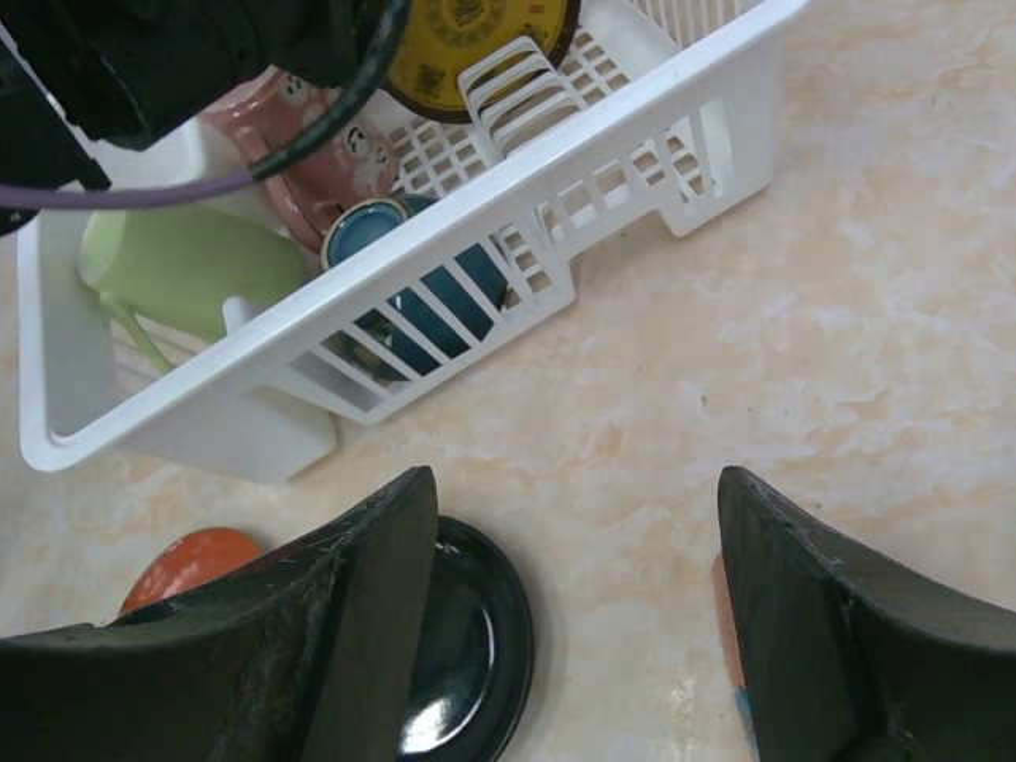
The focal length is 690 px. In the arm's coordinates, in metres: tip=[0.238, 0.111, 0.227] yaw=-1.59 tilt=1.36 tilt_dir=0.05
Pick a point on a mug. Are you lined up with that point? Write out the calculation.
Mug: at (177, 257)
Spot straight below the gripper: (717, 626)
Offset right in the picture ≈ -0.276 m
Offset up in the picture ≈ 0.194 m
Picture right, in the arm's axes = (cos(yaw), sin(yaw)) = (cos(-1.59), sin(-1.59)) = (-0.019, -1.000)
Picture up, in the arm's axes = (-sin(yaw), cos(yaw)) = (1.000, -0.019)
Move = offset right · picture right + offset up · picture up = -0.276 · (-0.019, -1.000) + 0.194 · (1.000, -0.019) = (0.199, 0.272) m
Target = tip + move = (0.238, 0.111) + (0.199, 0.272) = (0.437, 0.383) m
Length of the move = √(0.199² + 0.272²) = 0.337 m
Lined up (within 0.02 m)? 0.337 ≥ 0.02, so no
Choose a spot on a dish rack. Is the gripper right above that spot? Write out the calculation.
Dish rack: at (658, 94)
Spot straight below the gripper: (717, 626)
Offset right in the picture ≈ 0.012 m (measured parallel to the ground, though from here the point appears left of the landing spot)
Offset up in the picture ≈ 0.193 m
Picture right, in the arm's axes = (cos(yaw), sin(yaw)) = (cos(-1.59), sin(-1.59)) = (-0.019, -1.000)
Picture up, in the arm's axes = (-sin(yaw), cos(yaw)) = (1.000, -0.019)
Move = offset right · picture right + offset up · picture up = 0.012 · (-0.019, -1.000) + 0.193 · (1.000, -0.019) = (0.193, -0.016) m
Target = tip + move = (0.238, 0.111) + (0.193, -0.016) = (0.431, 0.095) m
Length of the move = √(0.193² + (-0.016)²) = 0.194 m
Lined up (within 0.02 m)? 0.194 ≥ 0.02, so no
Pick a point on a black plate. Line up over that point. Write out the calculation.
Black plate: at (475, 642)
Spot straight below the gripper: (717, 626)
Offset right in the picture ≈ -0.122 m
Offset up in the picture ≈ -0.005 m
Picture right, in the arm's axes = (cos(yaw), sin(yaw)) = (cos(-1.59), sin(-1.59)) = (-0.019, -1.000)
Picture up, in the arm's axes = (-sin(yaw), cos(yaw)) = (1.000, -0.019)
Move = offset right · picture right + offset up · picture up = -0.122 · (-0.019, -1.000) + (-0.005) · (1.000, -0.019) = (-0.003, 0.122) m
Target = tip + move = (0.238, 0.111) + (-0.003, 0.122) = (0.235, 0.233) m
Length of the move = √((-0.003)² + 0.122²) = 0.122 m
Already lined up (within 0.02 m)? 0.122 ≥ 0.02, so no
